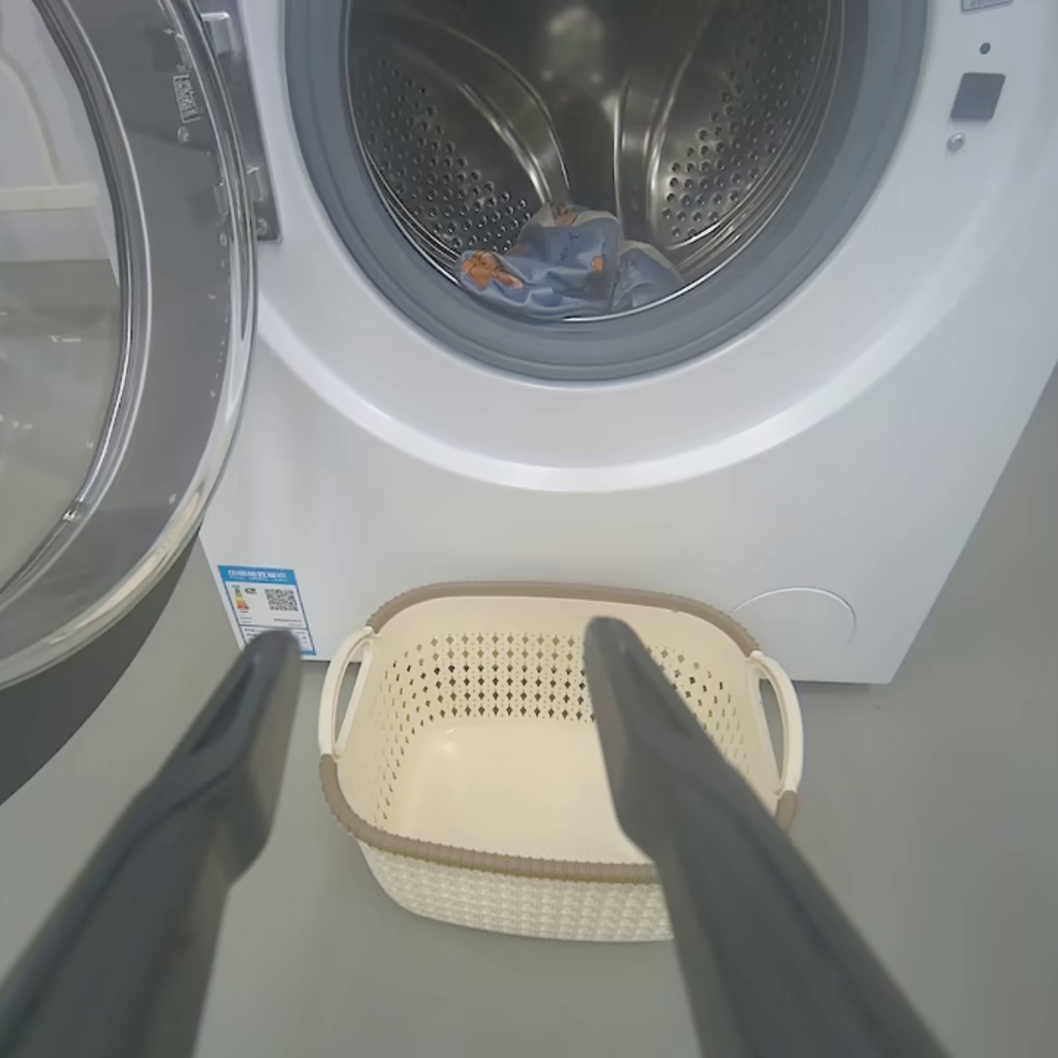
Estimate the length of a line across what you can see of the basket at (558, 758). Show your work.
True size ≈ 22.6 cm
Opposite edges: (545, 936), (572, 587)
Apparent size = √((572 − 545)² + (936 − 587)²) = 350 px
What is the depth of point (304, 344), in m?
0.460
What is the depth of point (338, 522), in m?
0.531
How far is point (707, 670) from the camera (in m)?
0.515
